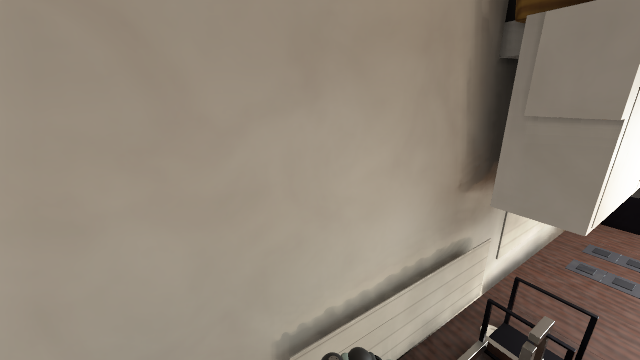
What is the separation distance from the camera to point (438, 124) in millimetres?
1142

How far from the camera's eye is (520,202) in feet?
3.840

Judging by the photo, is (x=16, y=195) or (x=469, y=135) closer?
(x=16, y=195)

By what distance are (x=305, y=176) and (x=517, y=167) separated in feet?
3.230

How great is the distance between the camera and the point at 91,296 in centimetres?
61.1

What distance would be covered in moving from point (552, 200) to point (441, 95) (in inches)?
24.92

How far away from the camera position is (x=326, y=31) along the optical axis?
0.752 meters

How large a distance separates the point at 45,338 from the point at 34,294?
0.118 m

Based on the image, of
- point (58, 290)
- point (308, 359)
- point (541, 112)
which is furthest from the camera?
point (541, 112)

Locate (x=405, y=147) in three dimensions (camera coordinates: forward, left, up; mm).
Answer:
(1065, -354, 135)

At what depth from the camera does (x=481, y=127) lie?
1338 millimetres

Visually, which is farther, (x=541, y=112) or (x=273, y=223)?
(x=541, y=112)

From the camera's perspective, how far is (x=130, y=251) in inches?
24.82

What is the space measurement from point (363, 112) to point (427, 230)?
760mm

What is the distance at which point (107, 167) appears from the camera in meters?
0.565

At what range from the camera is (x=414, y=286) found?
118.7 cm

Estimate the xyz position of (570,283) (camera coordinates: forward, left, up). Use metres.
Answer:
(1.719, -1.675, -0.692)

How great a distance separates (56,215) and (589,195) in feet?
5.347

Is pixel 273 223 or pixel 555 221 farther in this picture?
pixel 555 221

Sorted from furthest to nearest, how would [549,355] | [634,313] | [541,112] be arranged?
[634,313] > [549,355] > [541,112]

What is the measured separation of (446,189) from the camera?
1313 millimetres

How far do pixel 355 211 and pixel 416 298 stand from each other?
1.931ft

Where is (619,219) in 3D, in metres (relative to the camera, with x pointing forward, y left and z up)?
(2.299, -2.679, -0.353)
